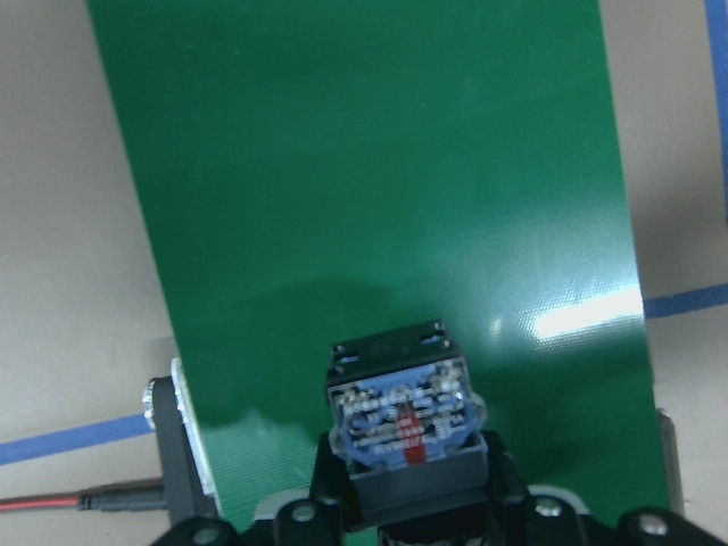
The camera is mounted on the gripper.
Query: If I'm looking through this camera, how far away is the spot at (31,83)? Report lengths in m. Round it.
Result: Somewhere near 0.22m.
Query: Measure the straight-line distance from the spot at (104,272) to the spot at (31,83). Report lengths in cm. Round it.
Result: Roughly 8cm.
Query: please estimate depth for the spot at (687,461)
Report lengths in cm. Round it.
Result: Roughly 26cm.
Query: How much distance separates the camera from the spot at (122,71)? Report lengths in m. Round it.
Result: Roughly 0.15m from the viewpoint.
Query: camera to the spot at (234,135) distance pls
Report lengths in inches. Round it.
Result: The depth is 6in.
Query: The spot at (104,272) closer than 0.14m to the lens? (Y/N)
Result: N
